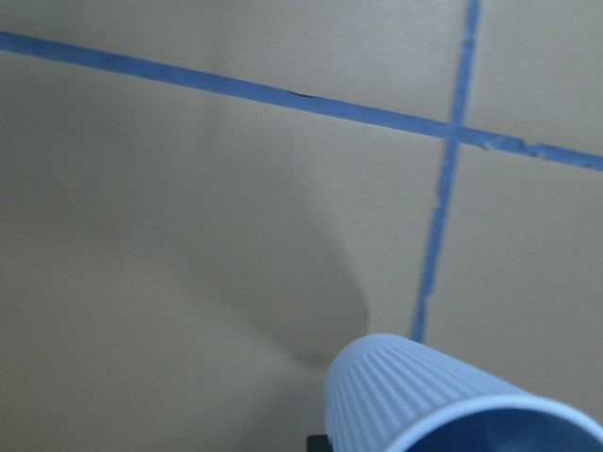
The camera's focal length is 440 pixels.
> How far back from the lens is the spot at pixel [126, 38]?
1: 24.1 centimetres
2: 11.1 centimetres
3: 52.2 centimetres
1
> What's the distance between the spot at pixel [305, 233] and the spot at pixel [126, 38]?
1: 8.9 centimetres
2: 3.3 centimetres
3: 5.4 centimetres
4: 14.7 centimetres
4
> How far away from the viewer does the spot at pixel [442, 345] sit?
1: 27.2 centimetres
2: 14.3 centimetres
1
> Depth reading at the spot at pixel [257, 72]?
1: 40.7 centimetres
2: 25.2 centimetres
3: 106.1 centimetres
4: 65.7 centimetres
2
